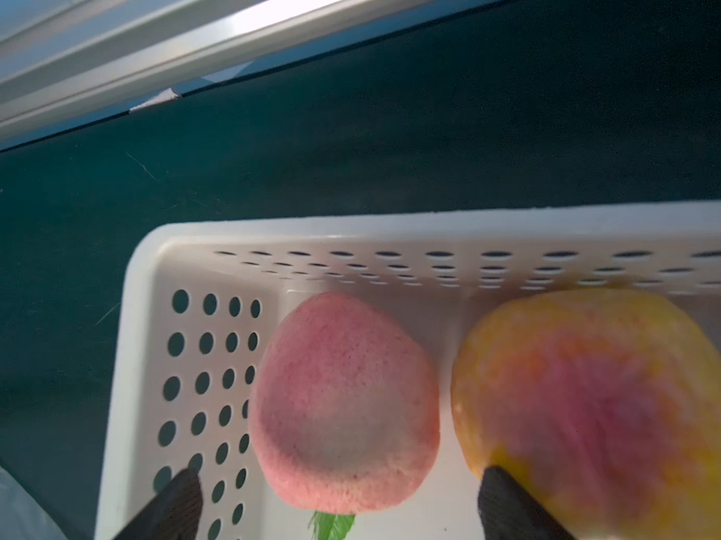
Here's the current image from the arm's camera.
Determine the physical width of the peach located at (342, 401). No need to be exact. 6 cm
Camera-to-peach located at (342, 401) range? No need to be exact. 11 cm
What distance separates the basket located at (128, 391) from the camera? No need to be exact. 12 cm
